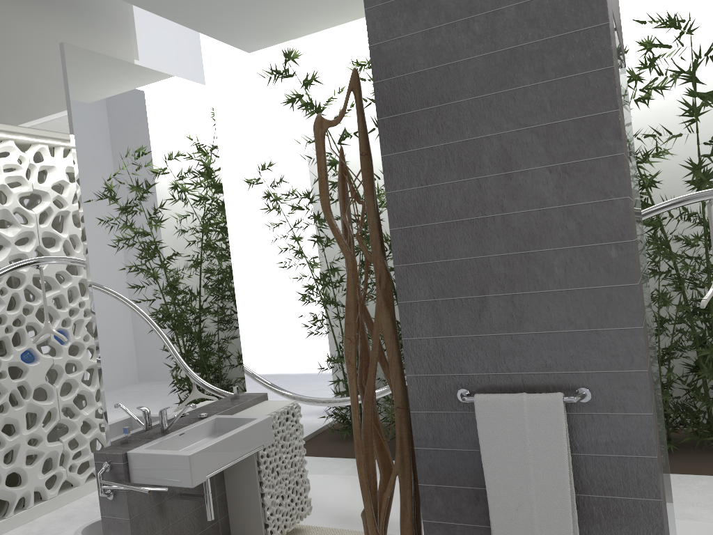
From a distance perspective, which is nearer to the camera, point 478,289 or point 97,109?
point 478,289

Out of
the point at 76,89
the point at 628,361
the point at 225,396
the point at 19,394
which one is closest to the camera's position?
the point at 628,361

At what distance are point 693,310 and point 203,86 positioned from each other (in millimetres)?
4228

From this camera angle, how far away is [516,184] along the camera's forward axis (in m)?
2.03

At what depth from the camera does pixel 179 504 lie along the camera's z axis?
321 centimetres

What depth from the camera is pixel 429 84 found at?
7.02ft

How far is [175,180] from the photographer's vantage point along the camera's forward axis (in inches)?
142

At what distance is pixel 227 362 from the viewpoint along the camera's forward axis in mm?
3858

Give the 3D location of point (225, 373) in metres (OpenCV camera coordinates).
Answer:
(-0.81, 0.66, 3.84)

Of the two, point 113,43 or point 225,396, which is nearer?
point 225,396

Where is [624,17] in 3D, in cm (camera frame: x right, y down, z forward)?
(241, -226, 557)

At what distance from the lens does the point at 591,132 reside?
1.92m

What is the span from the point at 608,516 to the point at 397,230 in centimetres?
116

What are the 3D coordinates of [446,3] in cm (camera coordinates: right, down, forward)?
(31, -90, 210)

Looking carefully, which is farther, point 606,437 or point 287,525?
point 287,525

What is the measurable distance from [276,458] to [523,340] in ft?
6.63

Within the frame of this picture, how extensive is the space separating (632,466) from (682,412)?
3646 millimetres

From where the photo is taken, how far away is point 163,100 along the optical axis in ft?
11.7

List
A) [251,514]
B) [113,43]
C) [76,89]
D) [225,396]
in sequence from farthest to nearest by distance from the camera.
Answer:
[113,43] → [225,396] → [251,514] → [76,89]

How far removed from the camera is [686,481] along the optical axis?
4285 mm

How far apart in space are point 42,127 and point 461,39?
408cm

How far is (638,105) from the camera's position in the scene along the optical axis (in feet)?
18.2

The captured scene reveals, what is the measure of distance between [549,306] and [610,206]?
37cm
